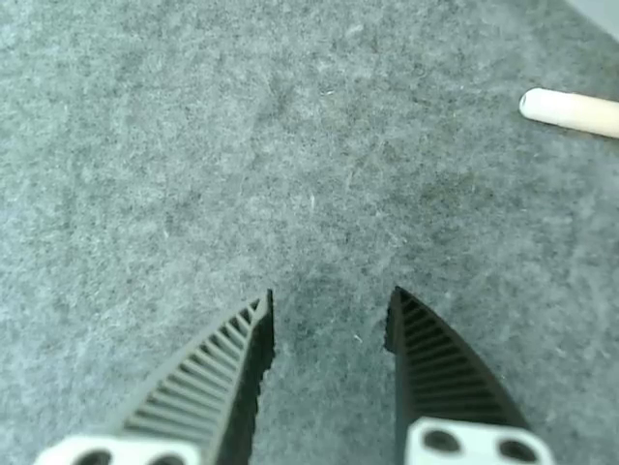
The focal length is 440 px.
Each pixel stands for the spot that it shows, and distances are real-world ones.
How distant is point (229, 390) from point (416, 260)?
8.8 centimetres

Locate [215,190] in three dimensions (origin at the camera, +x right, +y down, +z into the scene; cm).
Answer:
(-3.5, -1.6, 16.4)

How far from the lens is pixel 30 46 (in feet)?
0.59

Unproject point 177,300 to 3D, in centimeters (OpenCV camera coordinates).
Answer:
(-4.6, 2.4, 15.4)

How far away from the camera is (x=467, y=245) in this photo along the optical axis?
0.513 feet

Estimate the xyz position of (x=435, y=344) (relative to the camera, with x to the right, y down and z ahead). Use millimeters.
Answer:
(31, 27, 106)

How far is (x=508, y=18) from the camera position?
18.1 cm

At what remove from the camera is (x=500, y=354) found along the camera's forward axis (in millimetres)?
147

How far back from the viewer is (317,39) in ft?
0.59

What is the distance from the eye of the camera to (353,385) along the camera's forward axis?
0.14 metres

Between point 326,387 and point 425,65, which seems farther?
point 425,65

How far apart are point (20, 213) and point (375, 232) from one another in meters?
0.13

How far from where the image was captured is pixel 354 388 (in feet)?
0.47

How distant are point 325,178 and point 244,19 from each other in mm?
78

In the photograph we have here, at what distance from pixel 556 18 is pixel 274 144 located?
0.13 metres

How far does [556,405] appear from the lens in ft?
0.47

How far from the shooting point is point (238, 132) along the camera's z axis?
0.558ft

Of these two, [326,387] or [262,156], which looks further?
[262,156]

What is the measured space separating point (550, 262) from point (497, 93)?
0.07 metres

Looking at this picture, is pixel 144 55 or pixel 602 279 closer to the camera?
pixel 602 279

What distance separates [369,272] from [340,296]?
13 millimetres
